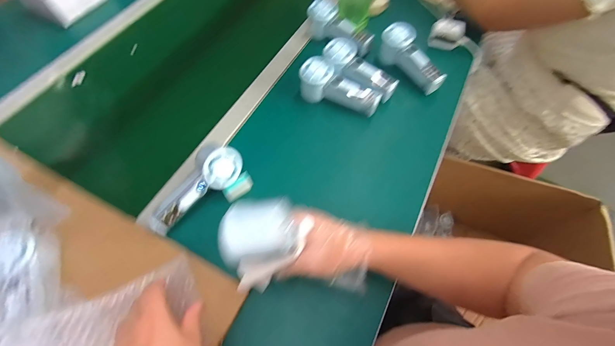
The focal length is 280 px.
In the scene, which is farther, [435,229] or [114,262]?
[435,229]

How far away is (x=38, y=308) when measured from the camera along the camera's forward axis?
0.351 meters

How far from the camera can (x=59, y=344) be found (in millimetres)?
323

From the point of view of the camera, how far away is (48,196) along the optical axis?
1.509 feet

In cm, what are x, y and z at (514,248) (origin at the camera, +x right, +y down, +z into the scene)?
(25.0, 9.2, 34.3)

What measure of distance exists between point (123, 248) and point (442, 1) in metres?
0.846

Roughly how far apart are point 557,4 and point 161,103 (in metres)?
1.417

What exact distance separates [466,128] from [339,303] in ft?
2.101

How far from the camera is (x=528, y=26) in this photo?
57.4 centimetres

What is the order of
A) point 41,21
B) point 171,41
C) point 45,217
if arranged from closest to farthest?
1. point 45,217
2. point 41,21
3. point 171,41

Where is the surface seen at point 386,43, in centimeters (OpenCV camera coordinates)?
(15.6, -25.5, 56.1)

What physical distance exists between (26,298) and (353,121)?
551 millimetres

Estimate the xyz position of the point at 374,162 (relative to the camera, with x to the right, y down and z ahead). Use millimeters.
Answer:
(137, -22, 585)

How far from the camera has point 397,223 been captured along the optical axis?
1.989 ft

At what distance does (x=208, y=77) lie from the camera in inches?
56.15

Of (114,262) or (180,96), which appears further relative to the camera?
(180,96)

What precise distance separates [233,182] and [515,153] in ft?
2.526

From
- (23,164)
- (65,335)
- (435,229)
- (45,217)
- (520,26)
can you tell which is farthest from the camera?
(435,229)

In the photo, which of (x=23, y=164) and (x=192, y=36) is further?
(x=192, y=36)

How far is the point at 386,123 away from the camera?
55.5cm

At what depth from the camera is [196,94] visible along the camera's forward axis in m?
1.448

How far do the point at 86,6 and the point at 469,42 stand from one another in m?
0.919

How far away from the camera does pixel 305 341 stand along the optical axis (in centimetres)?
36.5
